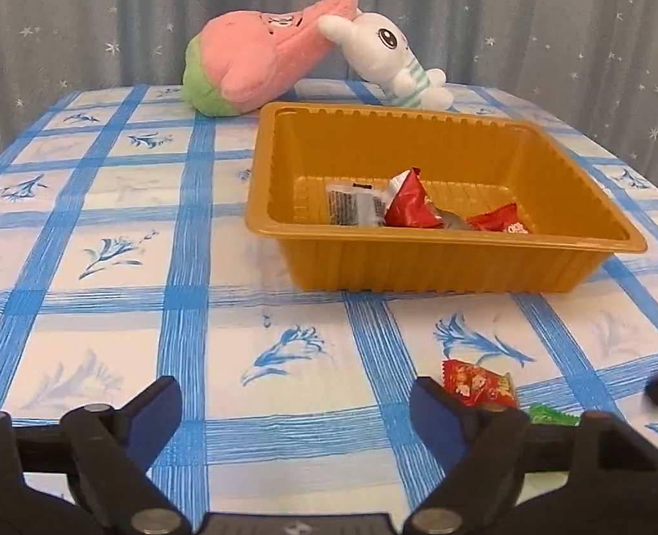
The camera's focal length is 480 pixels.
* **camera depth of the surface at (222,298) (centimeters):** 30.1
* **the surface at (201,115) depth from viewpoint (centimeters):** 57.5
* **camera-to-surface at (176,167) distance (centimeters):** 44.6
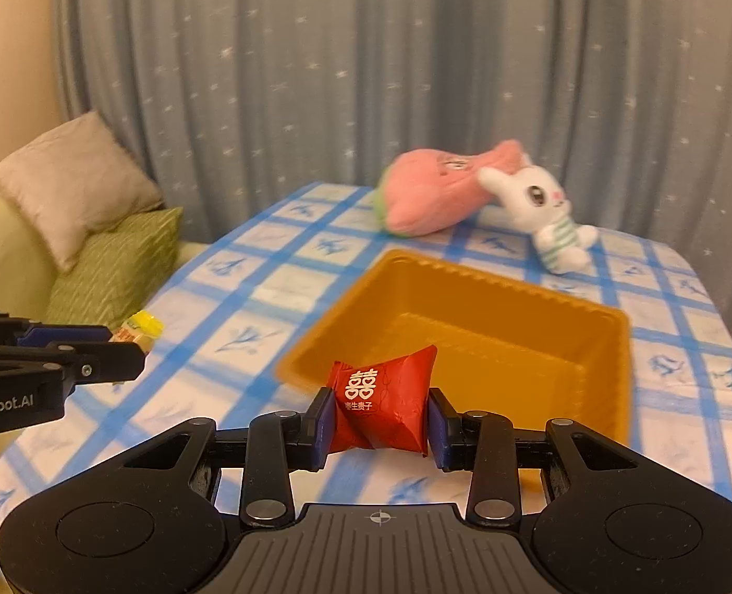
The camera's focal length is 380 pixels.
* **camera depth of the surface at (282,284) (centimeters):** 50.3
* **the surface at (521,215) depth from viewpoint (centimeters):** 47.4
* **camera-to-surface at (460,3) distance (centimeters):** 59.8
